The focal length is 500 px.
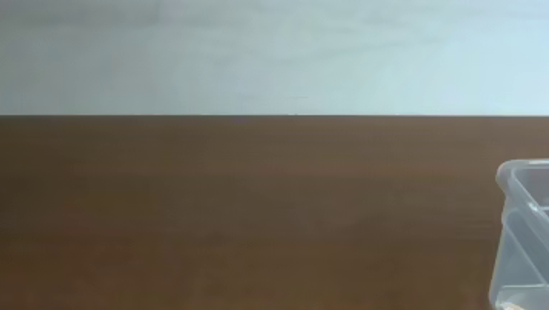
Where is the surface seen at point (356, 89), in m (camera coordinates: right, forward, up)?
(0.099, 0.613, 0.079)

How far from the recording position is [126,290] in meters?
0.351

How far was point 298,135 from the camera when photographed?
57.8 cm

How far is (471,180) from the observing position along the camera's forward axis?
0.486 meters

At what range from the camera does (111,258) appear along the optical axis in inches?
15.09

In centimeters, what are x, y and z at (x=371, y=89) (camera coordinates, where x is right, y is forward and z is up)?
(11.8, 61.3, 7.9)

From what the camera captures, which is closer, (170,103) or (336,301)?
(336,301)

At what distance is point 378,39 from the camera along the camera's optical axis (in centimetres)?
58.5

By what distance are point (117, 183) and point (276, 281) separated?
21.3cm

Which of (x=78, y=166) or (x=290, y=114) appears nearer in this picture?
(x=78, y=166)

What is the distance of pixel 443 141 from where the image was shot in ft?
1.843

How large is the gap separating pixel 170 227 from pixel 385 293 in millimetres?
185

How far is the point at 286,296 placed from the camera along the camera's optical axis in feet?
1.137

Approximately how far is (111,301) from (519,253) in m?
0.267

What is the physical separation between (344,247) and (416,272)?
58 millimetres

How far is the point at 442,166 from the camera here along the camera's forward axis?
0.511m

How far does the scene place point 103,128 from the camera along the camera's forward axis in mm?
606

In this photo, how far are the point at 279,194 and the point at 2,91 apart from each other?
40.5cm

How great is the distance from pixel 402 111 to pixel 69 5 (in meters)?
0.416

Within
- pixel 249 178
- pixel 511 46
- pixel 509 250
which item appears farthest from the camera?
pixel 511 46

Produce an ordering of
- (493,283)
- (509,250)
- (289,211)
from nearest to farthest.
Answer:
(509,250) < (493,283) < (289,211)

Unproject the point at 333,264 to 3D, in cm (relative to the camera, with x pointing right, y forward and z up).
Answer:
(4.5, 37.7, -8.4)

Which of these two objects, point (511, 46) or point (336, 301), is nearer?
point (336, 301)
